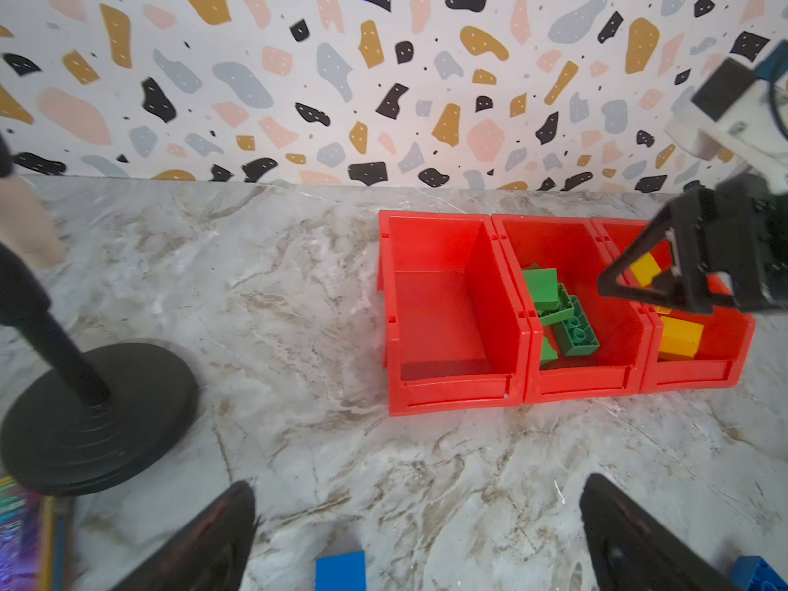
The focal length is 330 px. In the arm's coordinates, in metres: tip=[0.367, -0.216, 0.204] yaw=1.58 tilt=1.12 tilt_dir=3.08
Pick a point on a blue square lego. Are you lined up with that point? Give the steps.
Blue square lego: pixel (342, 571)
Going straight down, the gripper lands at: (374, 552)
Gap right in the image ≈ -0.021 m
Gap up in the image ≈ -0.011 m
Image right, in the arm's axes = (cos(yaw), sin(yaw)) = (cos(1.58), sin(1.58)) = (-0.009, 1.000)
Image up, in the arm's axes = (-sin(yaw), cos(yaw)) = (-1.000, -0.009)
Move = gap right × image right + gap up × image up = -0.021 × (-0.009, 1.000) + (-0.011) × (-1.000, -0.009) = (0.011, -0.021) m
New position = tip + move = (0.367, -0.216) + (0.011, -0.021) = (0.378, -0.237) m
Distance to move = √(0.011² + (-0.021)²) = 0.024 m
Lined up (within 0.02 m)? 0.024 ≥ 0.02, so no
